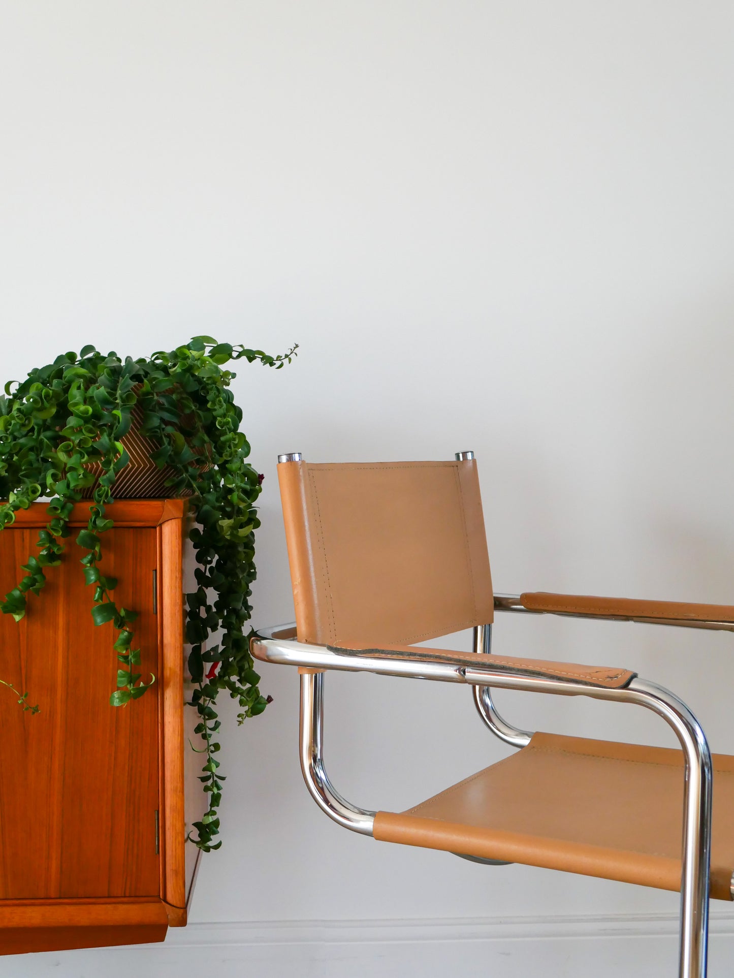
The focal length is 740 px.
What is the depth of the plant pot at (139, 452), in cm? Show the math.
Edges: (131, 412), (176, 495)
Actual span ≈ 14.2 cm
Apparent span = √((176 − 131)² + (495 − 412)²) = 94 px
Depth = focal length × actual span / apparent span = 740 × 14.2 / 94 = 111.8 cm
